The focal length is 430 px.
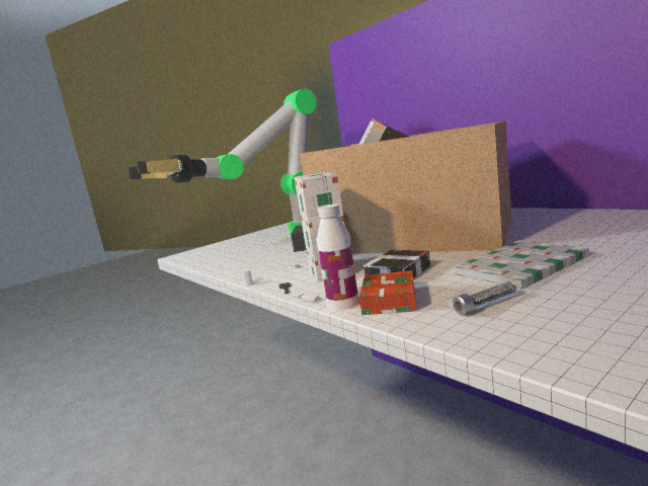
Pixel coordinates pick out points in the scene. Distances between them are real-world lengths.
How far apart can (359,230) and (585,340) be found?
50.4 cm

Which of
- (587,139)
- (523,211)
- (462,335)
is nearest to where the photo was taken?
(462,335)

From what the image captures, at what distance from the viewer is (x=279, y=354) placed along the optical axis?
1.876 metres

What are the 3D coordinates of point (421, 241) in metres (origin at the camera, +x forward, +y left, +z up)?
(0.830, -0.189, 0.003)

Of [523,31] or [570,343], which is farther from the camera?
[523,31]

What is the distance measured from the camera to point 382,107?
1373mm

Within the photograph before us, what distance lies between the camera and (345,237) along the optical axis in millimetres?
594

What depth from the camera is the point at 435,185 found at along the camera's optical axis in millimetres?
790

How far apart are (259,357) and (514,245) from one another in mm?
1385

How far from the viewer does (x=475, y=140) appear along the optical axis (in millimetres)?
740

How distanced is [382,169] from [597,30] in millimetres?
544

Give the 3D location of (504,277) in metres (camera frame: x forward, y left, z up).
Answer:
(0.607, -0.255, -0.049)

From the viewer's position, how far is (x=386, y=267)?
0.685 m

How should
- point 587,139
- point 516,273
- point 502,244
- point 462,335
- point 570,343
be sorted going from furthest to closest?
point 587,139 → point 502,244 → point 516,273 → point 462,335 → point 570,343

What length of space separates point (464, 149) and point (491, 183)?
76 mm

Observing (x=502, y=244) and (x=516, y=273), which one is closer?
(x=516, y=273)

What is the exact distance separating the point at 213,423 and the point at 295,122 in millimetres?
1031

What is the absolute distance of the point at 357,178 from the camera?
853 mm

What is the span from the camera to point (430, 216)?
809mm

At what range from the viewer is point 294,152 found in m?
1.148

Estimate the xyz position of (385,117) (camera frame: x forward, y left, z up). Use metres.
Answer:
(1.375, -0.196, 0.400)

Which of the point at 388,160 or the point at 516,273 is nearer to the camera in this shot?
the point at 516,273

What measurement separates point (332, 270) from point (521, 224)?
0.536m
